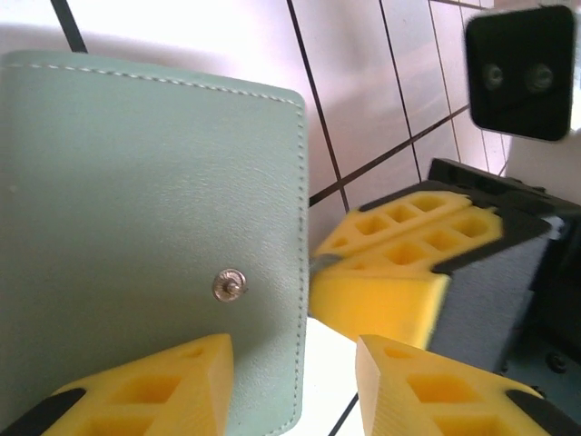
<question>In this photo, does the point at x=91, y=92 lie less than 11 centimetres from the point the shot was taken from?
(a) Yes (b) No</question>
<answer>(a) Yes</answer>
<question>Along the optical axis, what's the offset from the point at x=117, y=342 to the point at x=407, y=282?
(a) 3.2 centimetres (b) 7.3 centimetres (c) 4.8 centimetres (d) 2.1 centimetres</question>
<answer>(d) 2.1 centimetres</answer>
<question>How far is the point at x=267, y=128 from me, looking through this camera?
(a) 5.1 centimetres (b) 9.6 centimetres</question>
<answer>(b) 9.6 centimetres</answer>
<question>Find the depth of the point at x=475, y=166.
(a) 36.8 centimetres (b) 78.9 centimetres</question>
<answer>(a) 36.8 centimetres</answer>
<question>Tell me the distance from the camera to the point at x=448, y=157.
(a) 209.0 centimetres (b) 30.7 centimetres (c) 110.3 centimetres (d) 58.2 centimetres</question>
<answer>(b) 30.7 centimetres</answer>
